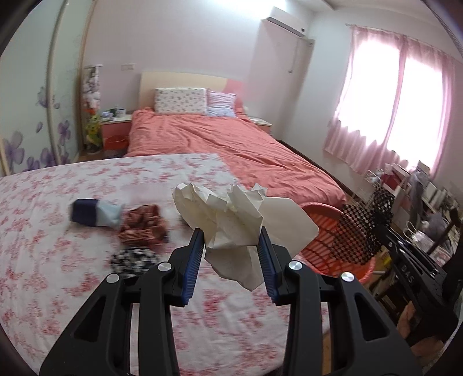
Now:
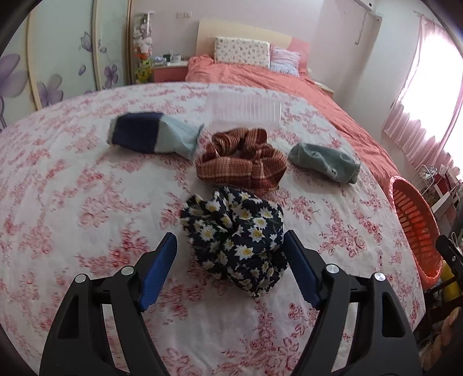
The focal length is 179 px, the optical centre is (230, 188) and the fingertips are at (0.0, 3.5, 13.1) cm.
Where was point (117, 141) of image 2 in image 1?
[75, 219]
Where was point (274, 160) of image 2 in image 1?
[158, 227]
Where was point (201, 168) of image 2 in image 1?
[119, 236]
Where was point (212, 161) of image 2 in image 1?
[124, 232]
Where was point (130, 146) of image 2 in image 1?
[82, 223]
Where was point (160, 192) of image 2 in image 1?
[102, 251]
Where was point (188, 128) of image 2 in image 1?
[114, 209]
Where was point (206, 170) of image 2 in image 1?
[122, 237]
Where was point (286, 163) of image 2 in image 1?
[166, 228]
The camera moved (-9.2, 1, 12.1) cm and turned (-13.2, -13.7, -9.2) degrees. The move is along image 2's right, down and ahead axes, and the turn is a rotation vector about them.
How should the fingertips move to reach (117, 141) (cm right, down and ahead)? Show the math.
In image 1: (75, 219)
Lens distortion: too large to triangulate
Estimated depth ≈ 17.4 cm
Right of the camera ≈ -13.3 cm
Down from the camera ≈ -5.5 cm
Offset = (right, down, depth) - fingertips = (-13.3, -5.5, 17.4) - (0.0, 3.5, 13.1) = (-13.3, -9.0, 4.3) cm
Would closing now pinch that exact spot? no
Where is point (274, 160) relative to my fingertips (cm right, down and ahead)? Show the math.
In image 1: (158, 227)
Lens distortion: too large to triangulate
Estimated depth ≈ 16.4 cm
Right of the camera = (x - centre x) × depth / focal length = (274 - 230) × 16.4 / 179 = 4.0 cm
Down from the camera = (y - centre y) × depth / focal length = (160 - 188) × 16.4 / 179 = -2.6 cm
Offset = (right, down, depth) - fingertips = (4.0, -2.6, 16.4) - (0.0, 3.5, 13.1) = (4.0, -6.1, 3.3) cm
Would closing now pinch that exact spot? no
